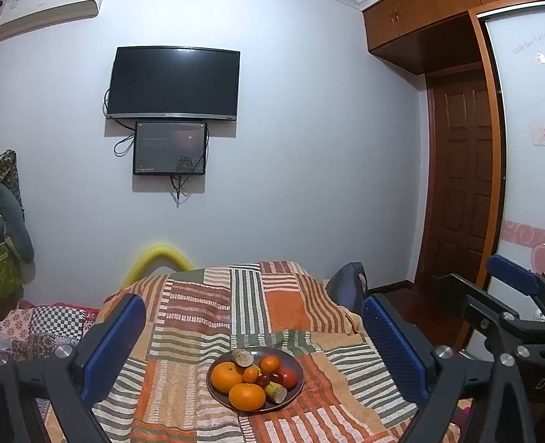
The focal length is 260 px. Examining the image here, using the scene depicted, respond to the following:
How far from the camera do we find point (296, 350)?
1.891ft

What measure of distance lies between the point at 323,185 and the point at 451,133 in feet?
4.224

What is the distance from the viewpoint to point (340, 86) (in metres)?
1.659

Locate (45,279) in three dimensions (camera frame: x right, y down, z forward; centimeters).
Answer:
(-139.9, 36.7, 113.7)

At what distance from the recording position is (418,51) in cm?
150.0

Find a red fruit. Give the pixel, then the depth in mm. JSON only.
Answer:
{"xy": [288, 377], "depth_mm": 433}

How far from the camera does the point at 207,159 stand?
1.424m

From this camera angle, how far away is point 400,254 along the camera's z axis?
85.59 inches

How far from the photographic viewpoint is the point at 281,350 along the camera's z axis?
544 mm

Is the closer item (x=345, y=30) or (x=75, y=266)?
(x=75, y=266)

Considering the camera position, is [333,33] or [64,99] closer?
[64,99]

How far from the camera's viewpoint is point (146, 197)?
1332 millimetres

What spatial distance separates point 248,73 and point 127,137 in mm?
814

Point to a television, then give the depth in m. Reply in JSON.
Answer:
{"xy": [174, 83], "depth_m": 1.210}

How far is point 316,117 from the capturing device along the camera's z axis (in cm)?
162.9

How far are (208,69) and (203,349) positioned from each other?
4.503 feet

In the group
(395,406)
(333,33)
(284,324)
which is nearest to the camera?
(395,406)

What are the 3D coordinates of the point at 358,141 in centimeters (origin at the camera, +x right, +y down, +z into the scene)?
(63.2, -58.2, 178.2)

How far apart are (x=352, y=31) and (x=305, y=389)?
2.270 meters
